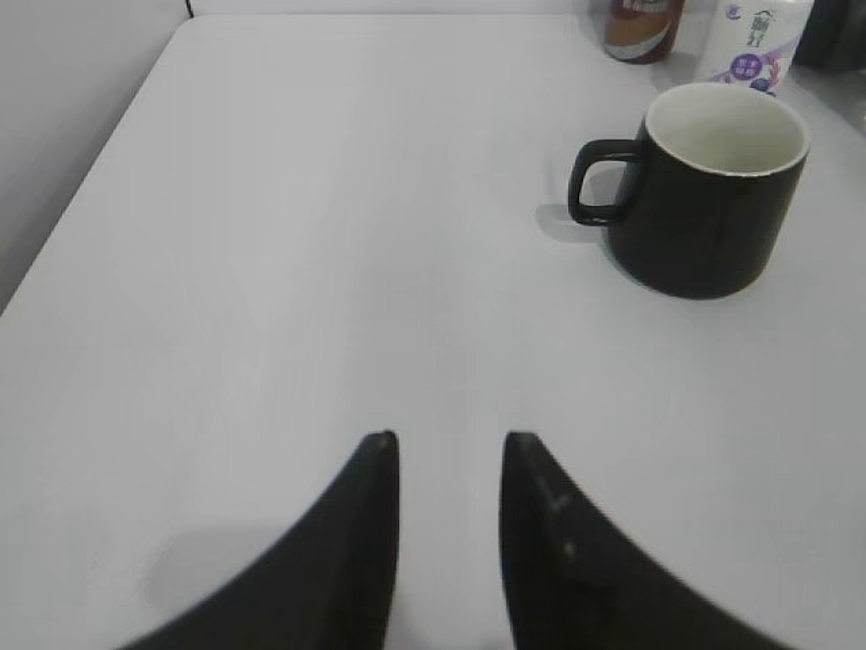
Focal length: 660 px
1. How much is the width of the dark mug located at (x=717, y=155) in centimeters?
10.6 centimeters
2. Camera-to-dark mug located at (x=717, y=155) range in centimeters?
38.2 centimeters
